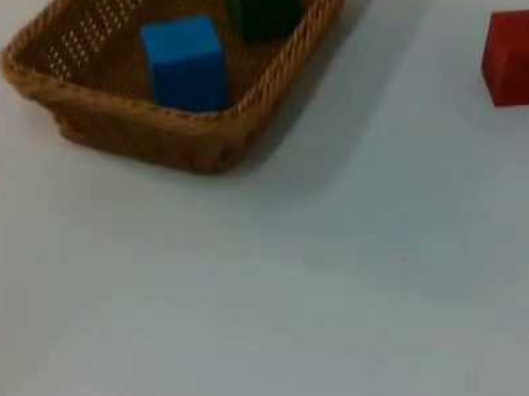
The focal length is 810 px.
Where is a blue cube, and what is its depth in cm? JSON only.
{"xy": [185, 57], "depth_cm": 55.1}
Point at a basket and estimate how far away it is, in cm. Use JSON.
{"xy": [76, 61], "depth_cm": 61.5}
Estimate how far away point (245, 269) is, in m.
0.512
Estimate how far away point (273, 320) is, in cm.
48.4
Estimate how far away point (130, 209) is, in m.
0.551
